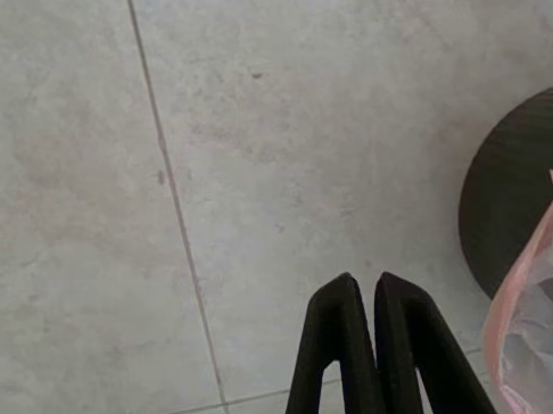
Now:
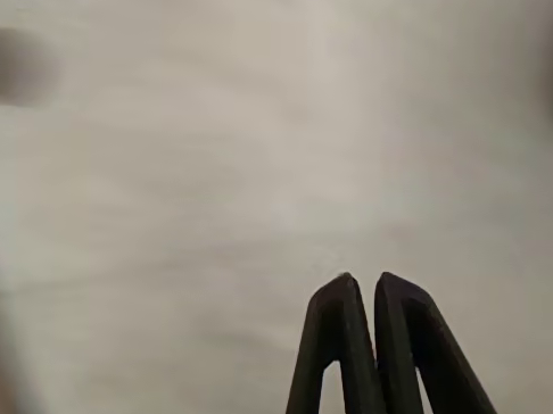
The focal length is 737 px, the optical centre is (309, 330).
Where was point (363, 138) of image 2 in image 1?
[254, 296]
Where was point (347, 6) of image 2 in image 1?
[227, 173]
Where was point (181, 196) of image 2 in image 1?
[69, 366]
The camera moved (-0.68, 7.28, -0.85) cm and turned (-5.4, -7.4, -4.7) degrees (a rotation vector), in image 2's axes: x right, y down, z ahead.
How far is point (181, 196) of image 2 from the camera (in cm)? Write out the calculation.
In image 1: (69, 366)
Lens distortion: small
Corrected for the turn = (69, 366) rotated by (5.4, 7.4, 4.7) degrees = (171, 281)
Parallax in y = 281 − 196 = 85 px
Pixels from centre = 281 − 330 = -49 px
Depth = (focal length × move down − pixels from centre × move ahead) ÷ parallax = (737 × 7.28 − (-49) × (-0.85)) ÷ 85 = (5365.36 − 41.65) ÷ 85 = 5323.71 ÷ 85 = 62.6 cm
